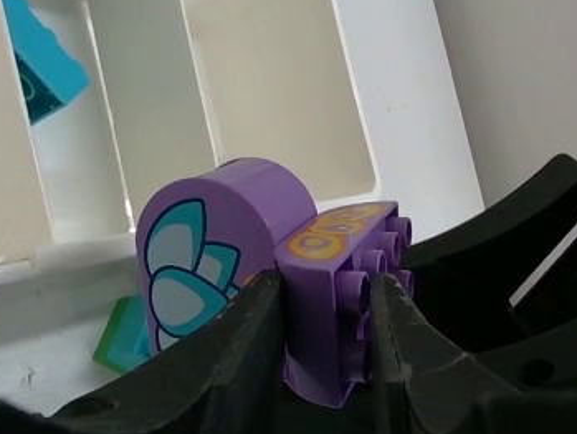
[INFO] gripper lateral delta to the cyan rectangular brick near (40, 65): 4.8in left
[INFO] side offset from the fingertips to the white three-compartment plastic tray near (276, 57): 1.6in left
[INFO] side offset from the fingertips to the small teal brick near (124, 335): 3.9in left
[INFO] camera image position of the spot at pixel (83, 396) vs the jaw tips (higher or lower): lower
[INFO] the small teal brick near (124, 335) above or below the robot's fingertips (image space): below
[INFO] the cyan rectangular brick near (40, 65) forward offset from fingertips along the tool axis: 4.9in
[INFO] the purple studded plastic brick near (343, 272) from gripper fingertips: 0.4in
